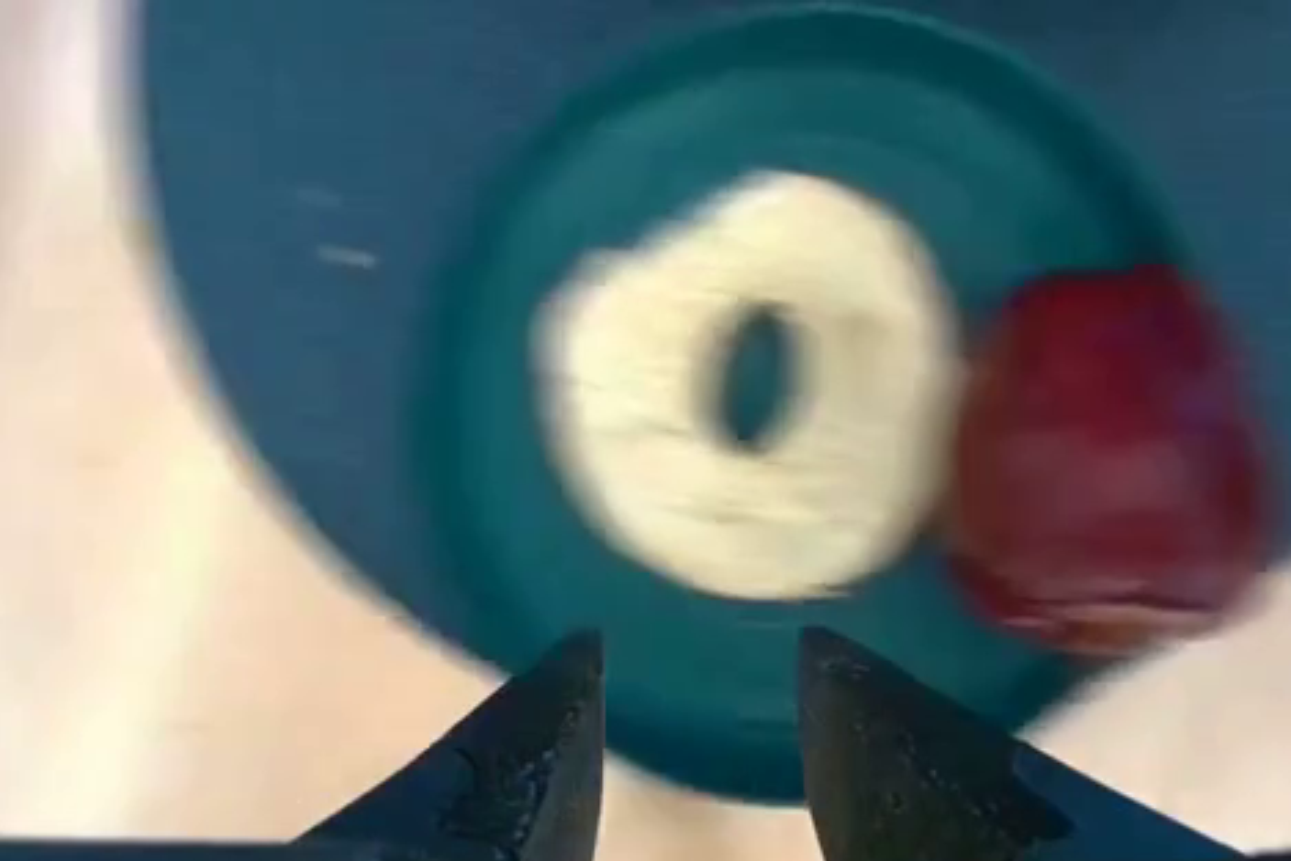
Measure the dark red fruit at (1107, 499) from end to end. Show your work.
True size: about 8.1 cm
Opposite edges: (1087, 275), (1122, 653)
Apparent size = sqrt((1122 - 1087)^2 + (653 - 275)^2) = 380 px
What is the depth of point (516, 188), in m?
0.23
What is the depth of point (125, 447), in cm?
26.8
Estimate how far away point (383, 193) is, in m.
0.25
